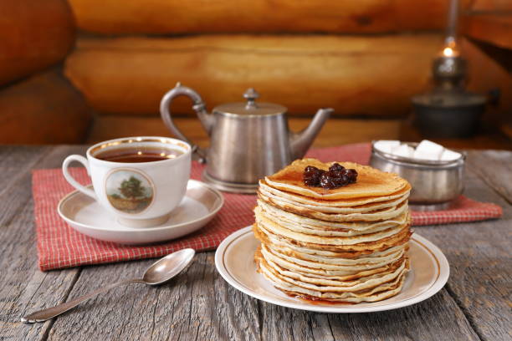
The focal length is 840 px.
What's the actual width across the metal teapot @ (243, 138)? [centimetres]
Approximately 15.7 centimetres.
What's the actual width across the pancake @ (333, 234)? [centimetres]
Approximately 11.7 centimetres.
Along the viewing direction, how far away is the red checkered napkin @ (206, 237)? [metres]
Its depth is about 0.752 metres.
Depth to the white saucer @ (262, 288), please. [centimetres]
Approximately 64.2 centimetres.
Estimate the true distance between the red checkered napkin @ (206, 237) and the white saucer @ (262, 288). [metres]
Approximately 0.125 metres.
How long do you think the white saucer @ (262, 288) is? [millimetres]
It comes to about 182 millimetres.
